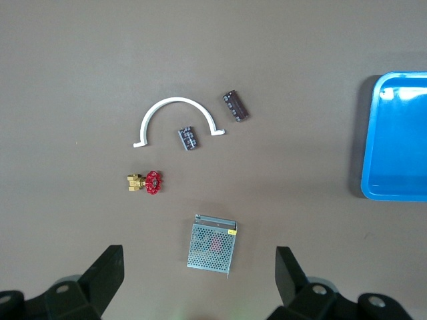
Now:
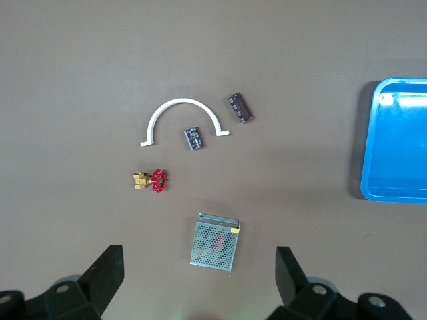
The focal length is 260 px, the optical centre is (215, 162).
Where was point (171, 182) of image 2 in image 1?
[166, 183]
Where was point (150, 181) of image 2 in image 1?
[144, 182]
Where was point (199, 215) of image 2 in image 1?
[196, 216]
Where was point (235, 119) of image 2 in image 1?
[230, 118]
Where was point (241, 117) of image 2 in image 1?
[237, 116]
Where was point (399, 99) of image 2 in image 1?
[400, 94]
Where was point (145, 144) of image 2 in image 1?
[138, 145]
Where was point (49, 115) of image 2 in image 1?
[38, 117]
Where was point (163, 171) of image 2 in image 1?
[158, 172]
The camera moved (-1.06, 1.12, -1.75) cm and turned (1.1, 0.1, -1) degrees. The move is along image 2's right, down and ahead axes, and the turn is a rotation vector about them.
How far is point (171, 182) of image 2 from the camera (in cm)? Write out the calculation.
Same point in image 1: (166, 183)
Lens distortion: small
Without the rotation = (166, 183) rotated by (-1.1, -0.1, 1) degrees = (165, 187)
Disparity in x = 165 - 171 = -6 px, too small to triangulate
Depth: about 61.5 cm
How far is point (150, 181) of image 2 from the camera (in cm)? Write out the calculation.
Same point in image 1: (144, 182)
Lens distortion: small
Without the rotation = (144, 182) rotated by (-1.1, -0.1, 1) degrees = (143, 186)
Disparity in x = 143 - 150 = -7 px, too small to triangulate
Depth: about 59.7 cm
